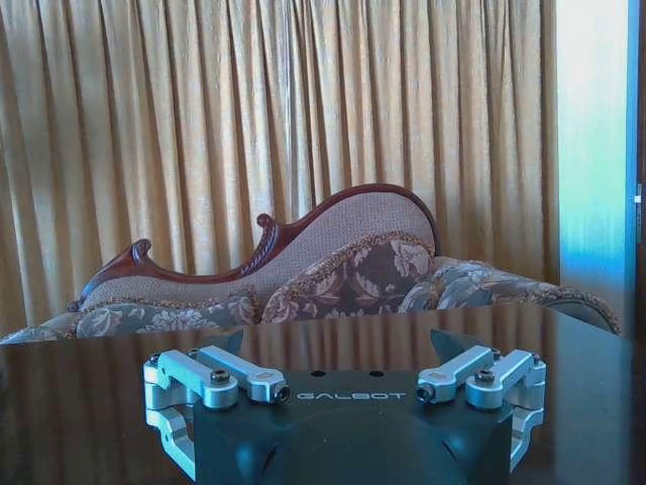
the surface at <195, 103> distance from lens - 2.23 metres.
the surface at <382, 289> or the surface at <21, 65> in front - The surface at <382, 289>.
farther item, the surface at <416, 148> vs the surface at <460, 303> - The surface at <416, 148>.
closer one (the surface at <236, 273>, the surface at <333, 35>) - The surface at <236, 273>.
